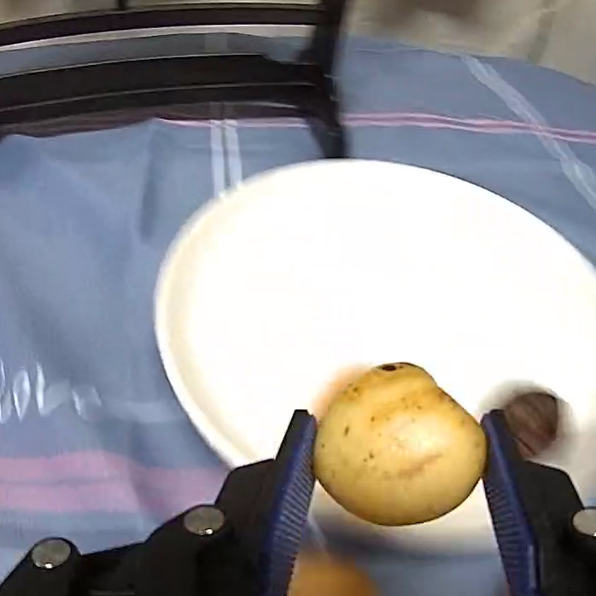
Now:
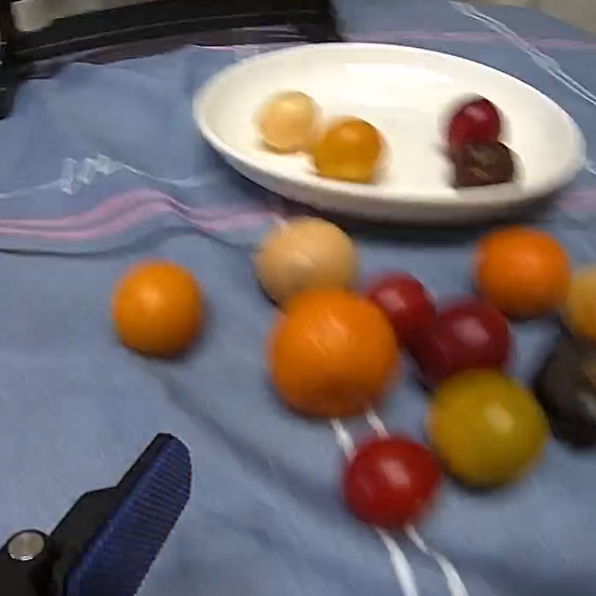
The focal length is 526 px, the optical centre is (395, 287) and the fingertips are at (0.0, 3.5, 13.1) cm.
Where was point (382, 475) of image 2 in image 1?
out of view
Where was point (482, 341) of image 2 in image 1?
out of view
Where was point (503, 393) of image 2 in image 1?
out of view
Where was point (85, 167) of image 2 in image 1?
[19, 386]
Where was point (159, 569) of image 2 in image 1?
out of view
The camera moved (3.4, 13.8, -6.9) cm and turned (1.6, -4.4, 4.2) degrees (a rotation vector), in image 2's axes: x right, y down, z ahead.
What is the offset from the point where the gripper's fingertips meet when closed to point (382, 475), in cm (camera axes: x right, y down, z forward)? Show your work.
Same point in image 1: out of view, so can't triangulate
Depth by eye ≈ 15.0 cm
Right of the camera ≈ -0.4 cm
Down from the camera ≈ 5.6 cm
From the fingertips = (right, down, depth) - fingertips = (-0.4, 5.6, 15.0) - (0.0, 3.5, 13.1) = (-0.4, 2.1, 1.9) cm
Is that point where the fingertips would close? no
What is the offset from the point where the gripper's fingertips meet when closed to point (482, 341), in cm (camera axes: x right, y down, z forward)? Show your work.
Same point in image 1: out of view, so can't triangulate
Depth by eye ≈ 18.6 cm
Right of the camera = (x - centre x) * depth / focal length = (482 - 395) * 18.6 / 526 = 3.1 cm
Down from the camera = (y - centre y) * depth / focal length = (341 - 287) * 18.6 / 526 = 1.9 cm
From the fingertips = (right, down, depth) - fingertips = (3.1, 1.9, 18.6) - (0.0, 3.5, 13.1) = (3.1, -1.6, 5.5) cm
Is that point where the fingertips would close? no
